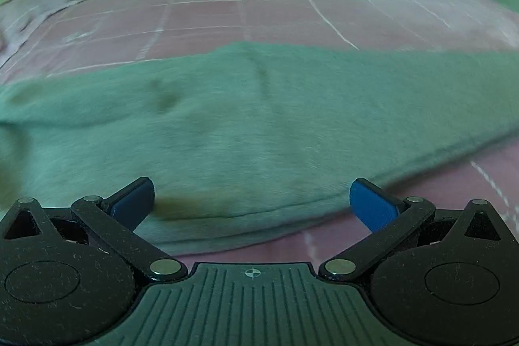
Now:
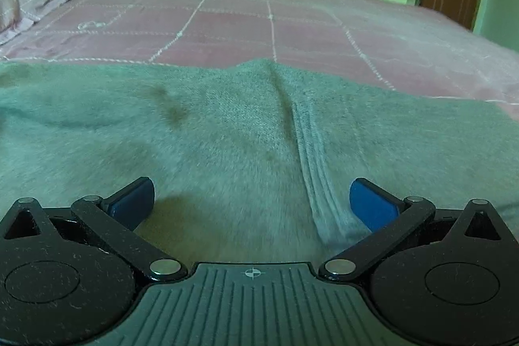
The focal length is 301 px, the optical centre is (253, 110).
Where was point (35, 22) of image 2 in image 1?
[22, 43]
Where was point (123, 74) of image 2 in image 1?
[122, 74]
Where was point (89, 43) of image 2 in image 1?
[80, 53]
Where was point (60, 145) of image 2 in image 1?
[85, 141]
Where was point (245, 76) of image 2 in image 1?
[225, 57]
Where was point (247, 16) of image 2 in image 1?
[218, 2]
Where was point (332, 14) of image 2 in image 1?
out of view
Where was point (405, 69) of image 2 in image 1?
[369, 28]
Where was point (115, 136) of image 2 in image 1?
[129, 124]
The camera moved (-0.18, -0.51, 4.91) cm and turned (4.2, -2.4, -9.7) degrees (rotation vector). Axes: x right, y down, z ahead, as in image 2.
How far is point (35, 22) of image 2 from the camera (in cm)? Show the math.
In image 1: (22, 43)
Lens distortion: too large to triangulate
Depth ~ 49.1 cm
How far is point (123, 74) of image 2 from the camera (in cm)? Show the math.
In image 1: (122, 74)
Lens distortion: too large to triangulate
Depth ~ 26.0 cm
